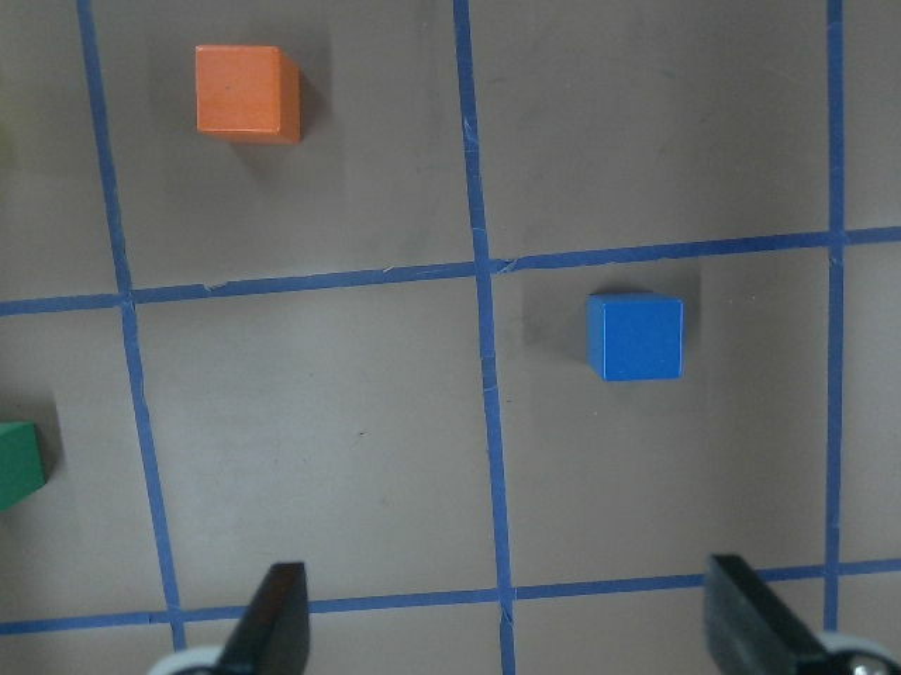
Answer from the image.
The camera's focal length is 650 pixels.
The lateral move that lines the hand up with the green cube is twelve inches left.
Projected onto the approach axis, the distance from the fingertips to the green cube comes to eleven inches.
